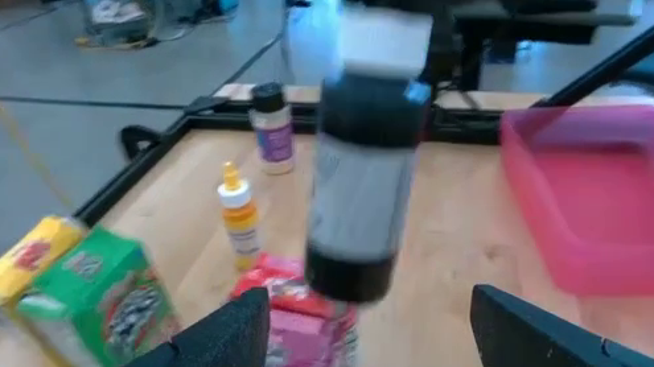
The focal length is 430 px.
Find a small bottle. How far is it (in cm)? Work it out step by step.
Position in the image: (235, 190)
Edges: (223, 219), (255, 211)
Size in the image = √((255 − 223)² + (219 − 211)²) = 33 px
Physical size ≈ 3.0 cm
Depth = focal length × physical size ÷ size in the image = 430 × 3.0 ÷ 33 = 39.1 cm
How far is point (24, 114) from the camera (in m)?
3.026
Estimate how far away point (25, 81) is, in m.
3.574
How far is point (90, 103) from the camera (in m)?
3.086
